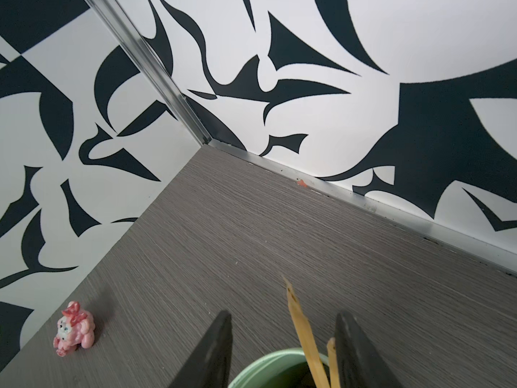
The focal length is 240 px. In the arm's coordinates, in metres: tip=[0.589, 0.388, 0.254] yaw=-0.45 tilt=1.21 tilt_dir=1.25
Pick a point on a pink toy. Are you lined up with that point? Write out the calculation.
Pink toy: at (75, 326)
Going straight down, the gripper lands at: (358, 381)
Error right in the image ≈ -0.403 m
Error up in the image ≈ 0.065 m
Image right, in the arm's axes = (cos(yaw), sin(yaw)) = (cos(-0.45), sin(-0.45)) = (0.900, -0.435)
Image up, in the arm's axes = (-sin(yaw), cos(yaw)) = (0.435, 0.900)
Move = error right * image right + error up * image up = -0.403 * (0.900, -0.435) + 0.065 * (0.435, 0.900) = (-0.334, 0.234) m
New position = tip + move = (0.589, 0.388) + (-0.334, 0.234) = (0.255, 0.622) m
Distance to move = sqrt((-0.334)^2 + 0.234^2) = 0.408 m
Lined up (within 0.02 m)? 0.408 >= 0.02, so no
